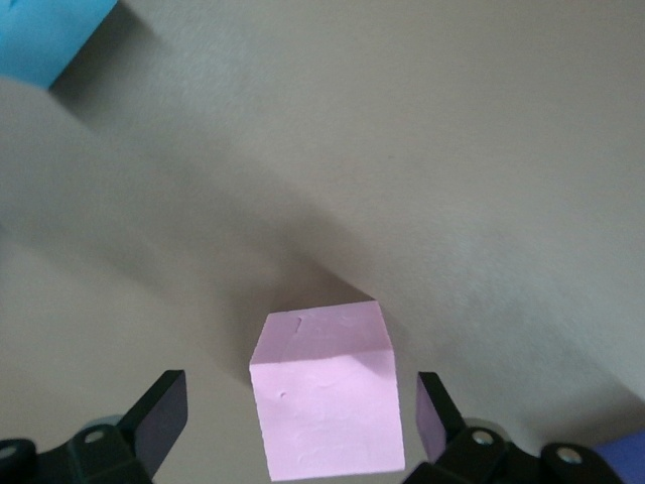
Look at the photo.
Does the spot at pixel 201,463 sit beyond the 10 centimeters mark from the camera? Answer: Yes
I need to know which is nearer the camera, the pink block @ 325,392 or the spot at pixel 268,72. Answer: pink block @ 325,392
